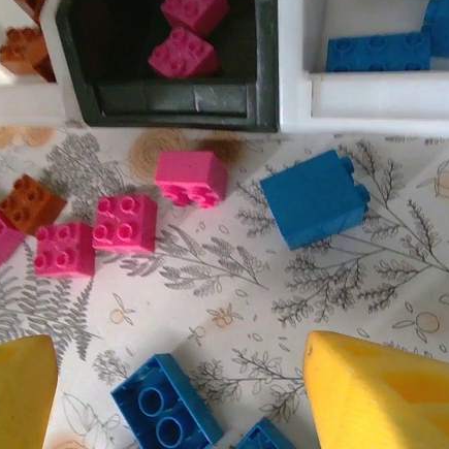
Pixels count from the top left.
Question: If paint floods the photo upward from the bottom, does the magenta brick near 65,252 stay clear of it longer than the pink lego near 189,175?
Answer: no

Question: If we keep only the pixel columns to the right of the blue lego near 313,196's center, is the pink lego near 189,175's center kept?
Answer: no

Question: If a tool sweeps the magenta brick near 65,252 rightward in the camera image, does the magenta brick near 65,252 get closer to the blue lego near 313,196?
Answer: yes

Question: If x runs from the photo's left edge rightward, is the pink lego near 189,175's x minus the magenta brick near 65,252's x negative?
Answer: no

